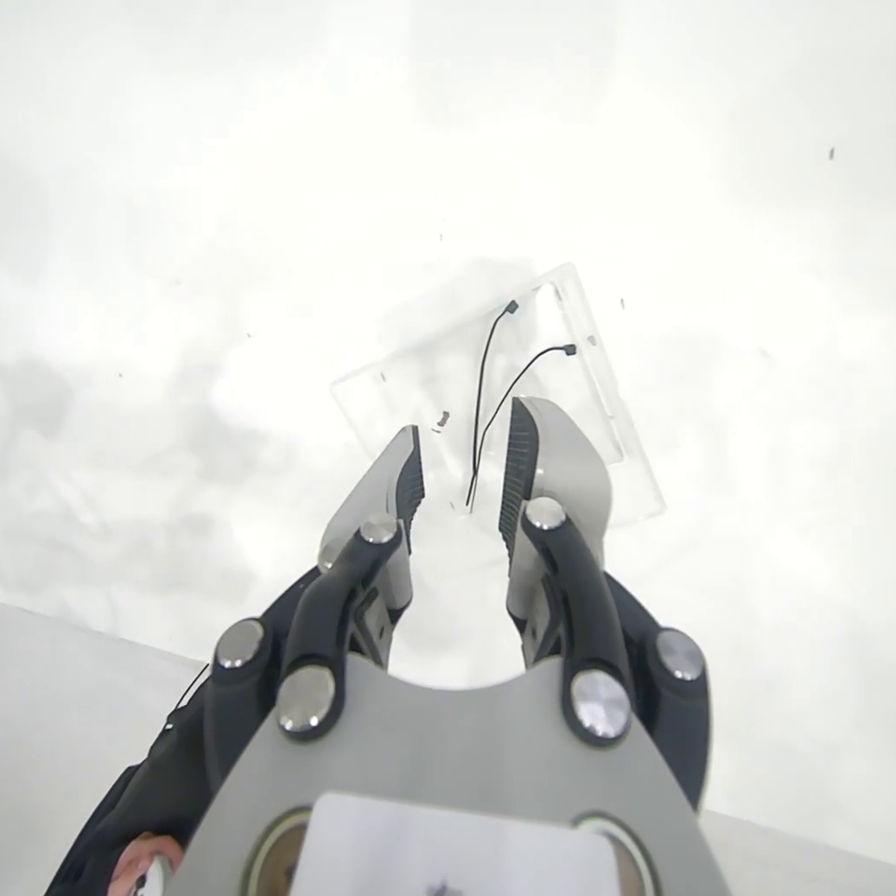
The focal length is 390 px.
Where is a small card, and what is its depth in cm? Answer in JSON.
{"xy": [371, 854], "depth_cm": 4.5}
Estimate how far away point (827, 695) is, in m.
0.20
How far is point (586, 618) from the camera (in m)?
0.06
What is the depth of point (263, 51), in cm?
14.5
